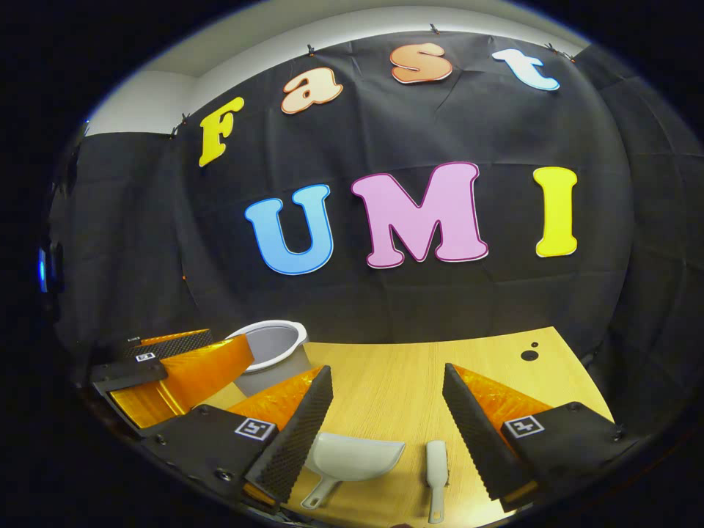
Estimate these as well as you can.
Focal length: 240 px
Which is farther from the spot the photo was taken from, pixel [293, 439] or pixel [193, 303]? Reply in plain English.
Pixel [193, 303] is more distant.
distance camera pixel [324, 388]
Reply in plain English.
Roughly 0.13 m.
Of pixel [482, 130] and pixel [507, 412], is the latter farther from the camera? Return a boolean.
False
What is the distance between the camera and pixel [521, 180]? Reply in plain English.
About 0.48 m from the camera.
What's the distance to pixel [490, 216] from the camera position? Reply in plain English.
Its depth is about 0.55 m.
